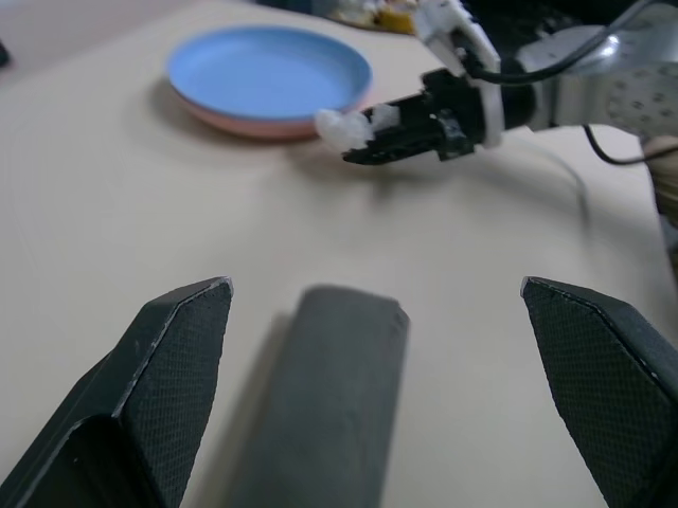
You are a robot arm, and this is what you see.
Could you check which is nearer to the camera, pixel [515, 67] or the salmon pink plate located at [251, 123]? pixel [515, 67]
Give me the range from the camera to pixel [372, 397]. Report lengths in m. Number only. 0.183
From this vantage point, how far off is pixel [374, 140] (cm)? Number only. 31.3
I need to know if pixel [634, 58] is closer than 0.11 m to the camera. Nope
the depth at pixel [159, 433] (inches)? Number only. 2.5
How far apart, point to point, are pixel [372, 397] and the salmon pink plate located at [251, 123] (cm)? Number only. 24.4
